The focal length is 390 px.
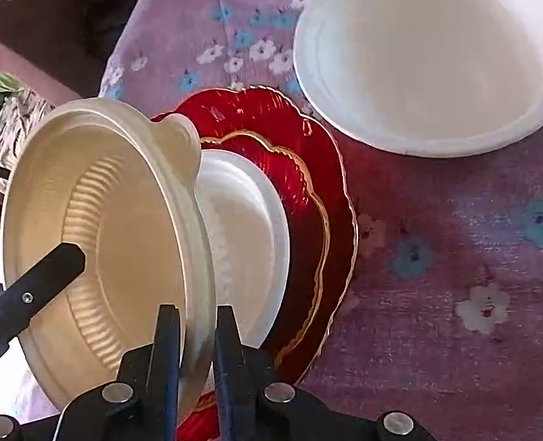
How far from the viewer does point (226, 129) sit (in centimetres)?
23.1

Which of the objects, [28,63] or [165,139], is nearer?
[165,139]

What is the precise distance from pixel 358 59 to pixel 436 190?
8.7 centimetres

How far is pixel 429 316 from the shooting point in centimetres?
16.9

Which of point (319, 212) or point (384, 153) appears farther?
point (384, 153)

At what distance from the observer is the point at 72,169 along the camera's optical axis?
17.5cm

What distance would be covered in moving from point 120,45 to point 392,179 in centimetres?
38.1

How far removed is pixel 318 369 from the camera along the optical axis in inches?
7.26

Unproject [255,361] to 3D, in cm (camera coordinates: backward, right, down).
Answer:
(-9.5, -0.3, 3.6)

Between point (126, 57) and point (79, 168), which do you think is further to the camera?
point (126, 57)

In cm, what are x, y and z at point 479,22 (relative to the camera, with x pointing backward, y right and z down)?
(-18.4, 13.0, -11.2)

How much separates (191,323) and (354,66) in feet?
0.559

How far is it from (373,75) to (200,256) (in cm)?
16.3

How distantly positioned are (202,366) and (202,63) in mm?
288

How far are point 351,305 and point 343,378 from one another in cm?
3.7

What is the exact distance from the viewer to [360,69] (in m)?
0.210

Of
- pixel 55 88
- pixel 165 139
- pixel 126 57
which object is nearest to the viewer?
pixel 165 139

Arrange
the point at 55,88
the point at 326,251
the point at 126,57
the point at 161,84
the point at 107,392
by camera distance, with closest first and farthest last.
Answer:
the point at 107,392, the point at 326,251, the point at 161,84, the point at 126,57, the point at 55,88

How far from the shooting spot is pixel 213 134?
0.237m

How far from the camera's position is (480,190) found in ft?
0.571

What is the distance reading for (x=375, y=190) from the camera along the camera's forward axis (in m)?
0.205

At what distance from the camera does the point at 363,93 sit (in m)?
0.204

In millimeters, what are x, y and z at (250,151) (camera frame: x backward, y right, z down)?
(-223, -12, -40)
